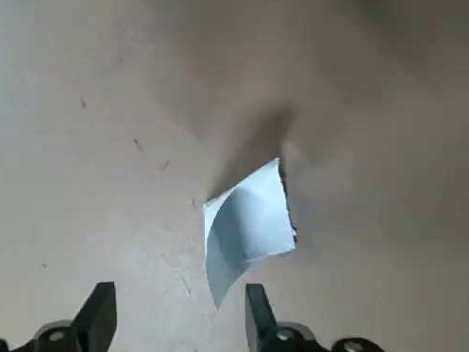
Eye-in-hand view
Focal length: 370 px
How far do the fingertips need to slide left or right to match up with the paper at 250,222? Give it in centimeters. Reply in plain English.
To be in line with the paper at 250,222, the fingertips should slide 3.6 cm to the right.

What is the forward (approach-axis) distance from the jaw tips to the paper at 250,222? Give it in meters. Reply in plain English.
The remaining forward travel before the fingers are even with the paper at 250,222 is 0.055 m.

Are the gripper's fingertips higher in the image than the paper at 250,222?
No.

